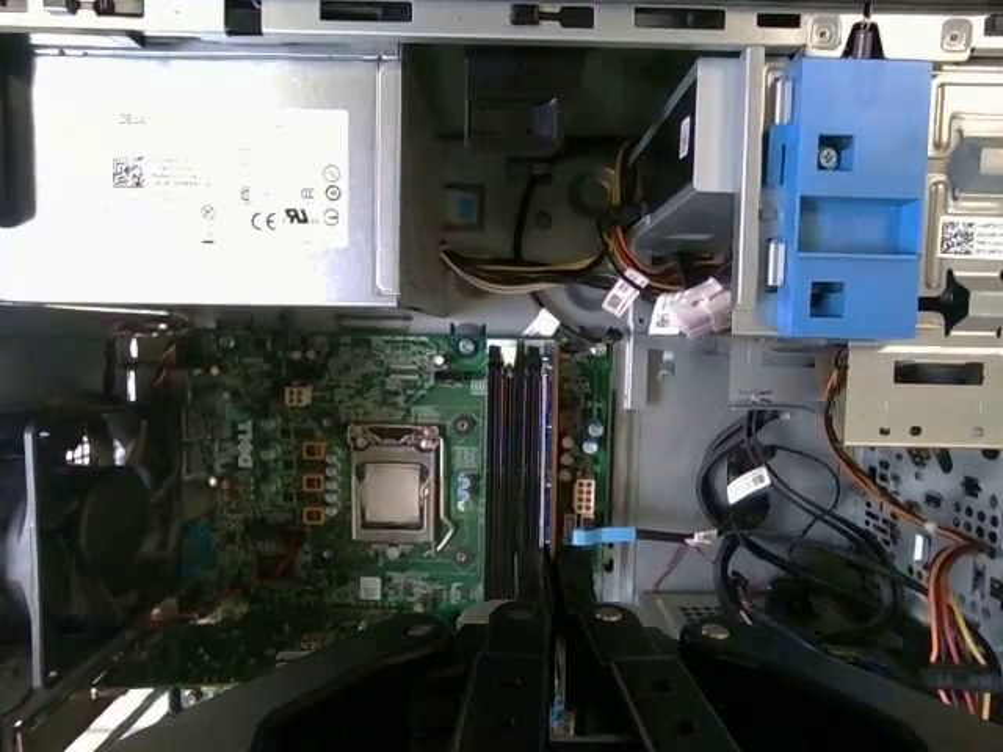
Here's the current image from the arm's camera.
Compared with the blue plastic bracket, is the green motherboard located at column 251, row 455 down or up in the picture?
=> down
If the robot picked up the blue plastic bracket, which horizontal direction would it need to carry it to reach the square metal processor socket?
=> left
in the frame, does the blue plastic bracket sit left or right of the green motherboard located at column 251, row 455?
=> right
